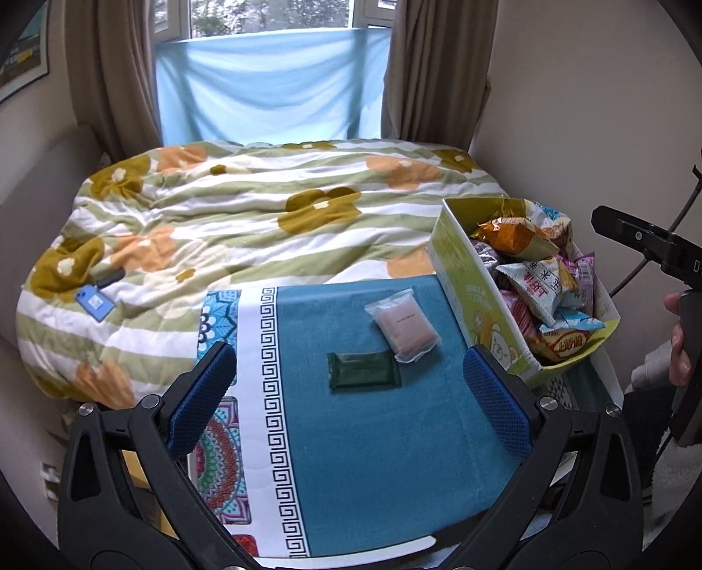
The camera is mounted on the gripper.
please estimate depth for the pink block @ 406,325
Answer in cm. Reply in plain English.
The camera is separated from the pink block @ 406,325 by 36 cm.

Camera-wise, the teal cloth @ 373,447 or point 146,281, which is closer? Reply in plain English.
Measured from the camera, the closer of the teal cloth @ 373,447 and point 146,281 is the teal cloth @ 373,447.

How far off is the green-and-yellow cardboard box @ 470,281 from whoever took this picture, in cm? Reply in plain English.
The range from the camera to the green-and-yellow cardboard box @ 470,281 is 34 cm.

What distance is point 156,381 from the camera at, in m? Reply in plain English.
Along the camera's viewing axis, point 156,381 is 0.47 m out.

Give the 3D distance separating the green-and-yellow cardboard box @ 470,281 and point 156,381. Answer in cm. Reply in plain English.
The distance separating the green-and-yellow cardboard box @ 470,281 and point 156,381 is roughly 68 cm.

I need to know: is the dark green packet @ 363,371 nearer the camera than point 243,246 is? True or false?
true

